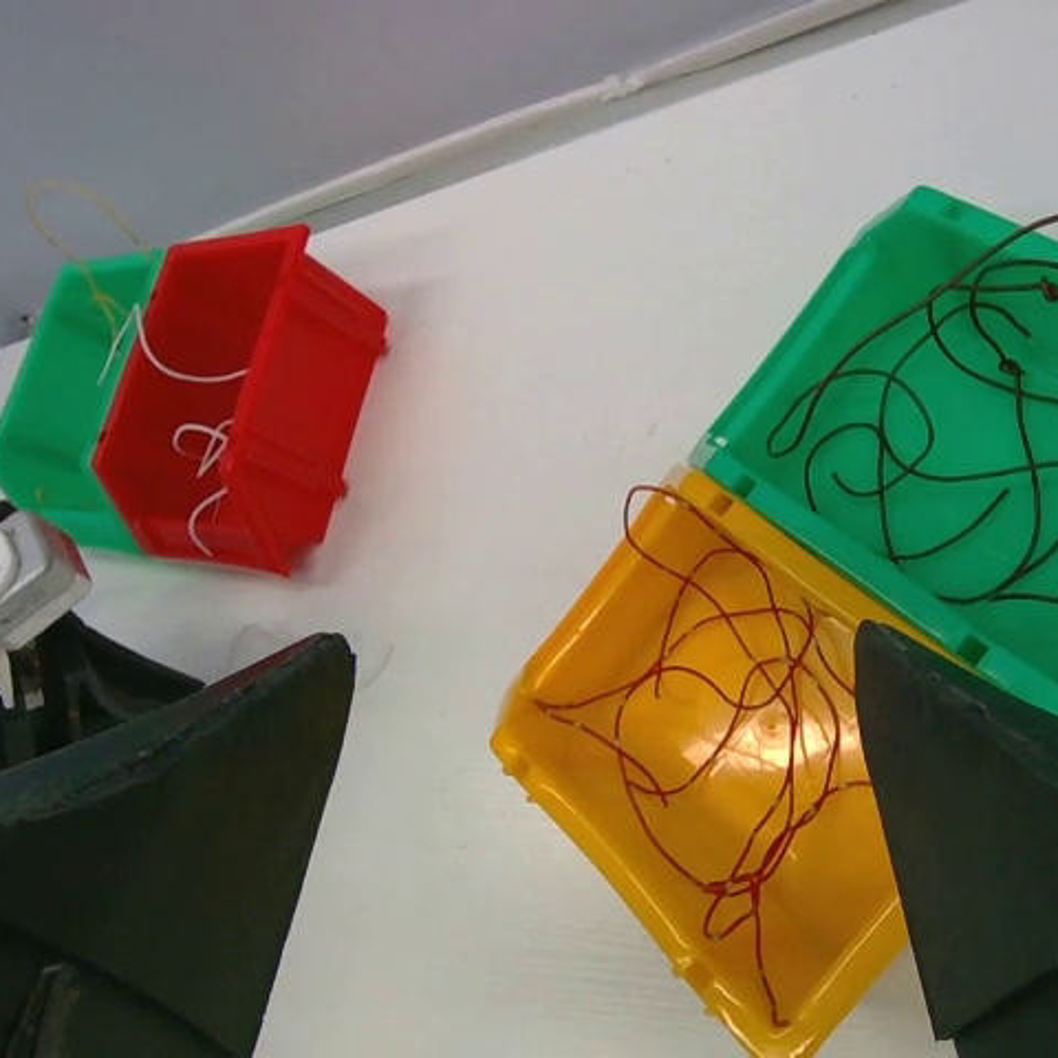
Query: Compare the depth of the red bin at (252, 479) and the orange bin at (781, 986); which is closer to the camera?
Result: the orange bin
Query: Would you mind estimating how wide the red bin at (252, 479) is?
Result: 13.1 cm
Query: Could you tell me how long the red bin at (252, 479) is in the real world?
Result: 18.7 cm
